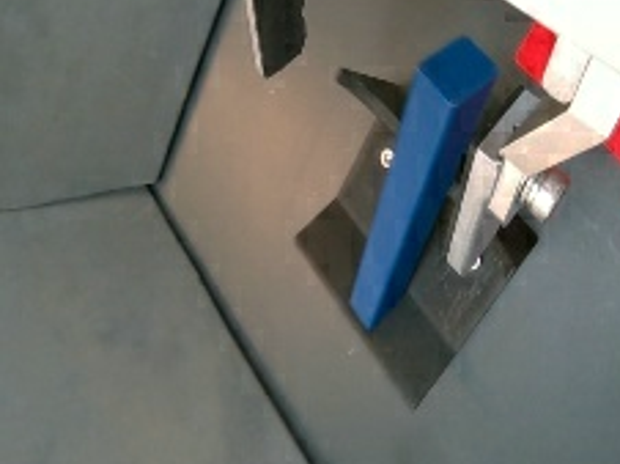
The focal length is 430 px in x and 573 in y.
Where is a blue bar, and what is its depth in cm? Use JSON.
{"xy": [451, 91], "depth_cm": 16.3}
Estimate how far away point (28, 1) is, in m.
0.357
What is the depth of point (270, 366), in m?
0.382
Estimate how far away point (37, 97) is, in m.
0.392
